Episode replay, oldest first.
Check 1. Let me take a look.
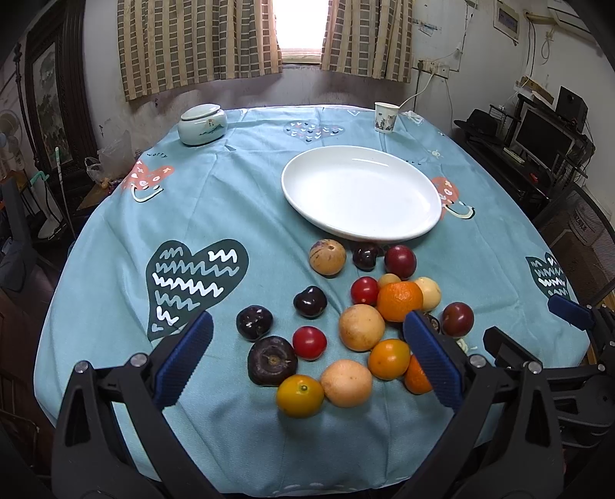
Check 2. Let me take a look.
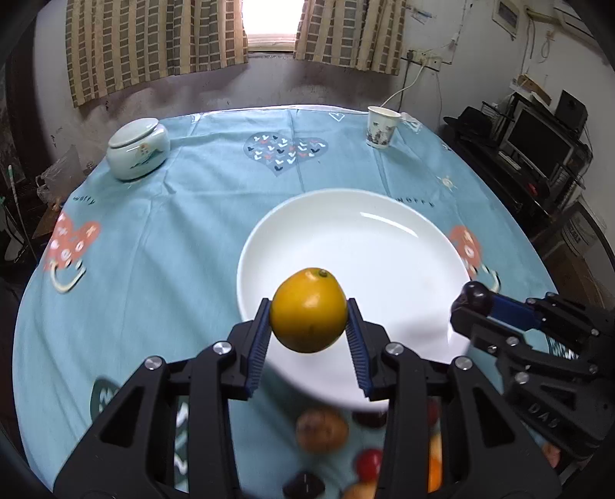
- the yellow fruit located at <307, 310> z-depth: 97 mm
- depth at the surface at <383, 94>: 972 mm
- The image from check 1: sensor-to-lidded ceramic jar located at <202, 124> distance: 486 mm
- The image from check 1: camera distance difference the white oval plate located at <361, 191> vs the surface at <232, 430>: 232 mm
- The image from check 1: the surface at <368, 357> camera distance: 194 mm
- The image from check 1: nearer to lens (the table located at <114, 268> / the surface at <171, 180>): the table located at <114, 268>
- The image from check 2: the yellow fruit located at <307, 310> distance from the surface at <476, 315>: 104 mm
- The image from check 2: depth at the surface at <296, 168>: 391 mm
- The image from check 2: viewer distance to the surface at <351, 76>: 896 mm
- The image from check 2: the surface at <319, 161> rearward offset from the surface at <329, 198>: 113 mm
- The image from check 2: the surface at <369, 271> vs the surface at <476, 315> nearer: the surface at <476, 315>
